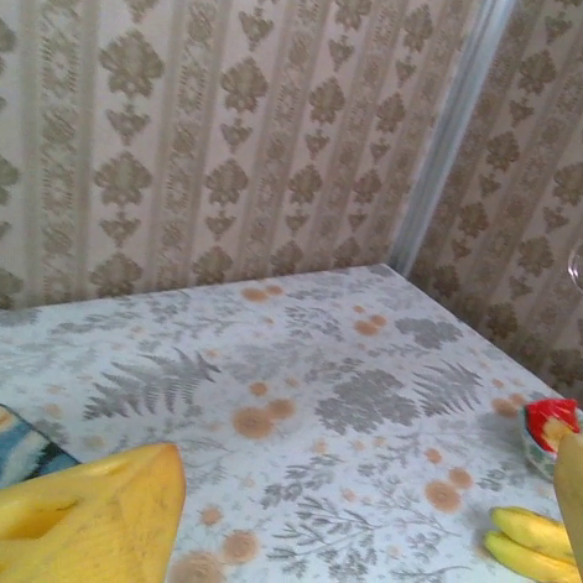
Considering only vertical motion in the image, which direction moves the gripper away from the banana @ (530,527)? Up
Seen in this image, does the gripper lie left or right of the banana @ (530,527)? Left
So if the arm pushes the gripper 30 cm forward, do the fingertips end up past the banana @ (530,527) or not? Yes
